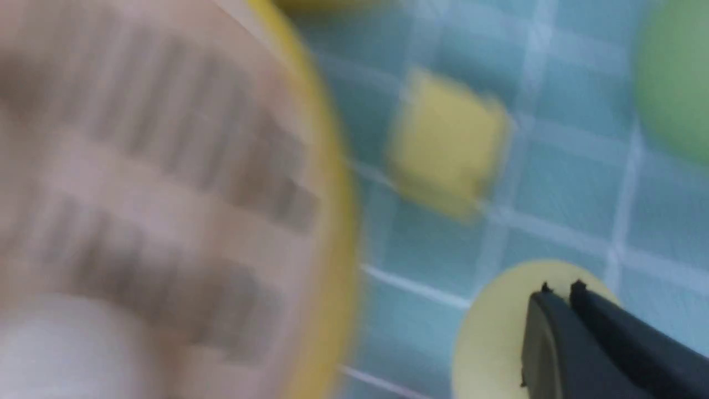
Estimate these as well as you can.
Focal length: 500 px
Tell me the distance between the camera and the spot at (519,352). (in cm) 12.6 cm
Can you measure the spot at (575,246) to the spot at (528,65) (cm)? 7.8 cm
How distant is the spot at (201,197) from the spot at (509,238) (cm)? 12.0 cm
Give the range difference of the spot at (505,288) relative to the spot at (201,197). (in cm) -4.5 cm
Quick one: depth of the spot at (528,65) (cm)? 21.4 cm
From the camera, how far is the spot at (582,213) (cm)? 20.2 cm
